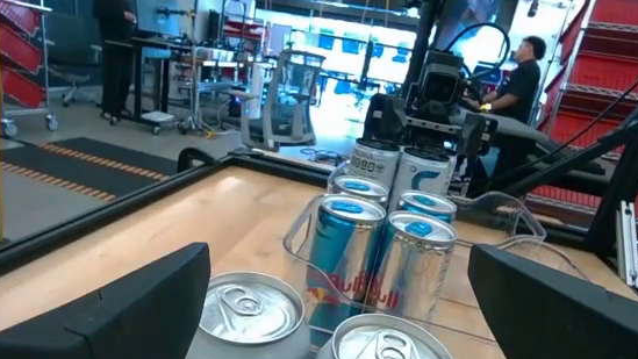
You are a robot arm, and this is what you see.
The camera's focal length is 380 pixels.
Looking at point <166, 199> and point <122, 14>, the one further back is point <122, 14>.
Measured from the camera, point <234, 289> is 19.4cm away.
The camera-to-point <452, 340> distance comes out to 36.3cm.
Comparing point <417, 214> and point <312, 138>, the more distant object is point <312, 138>.
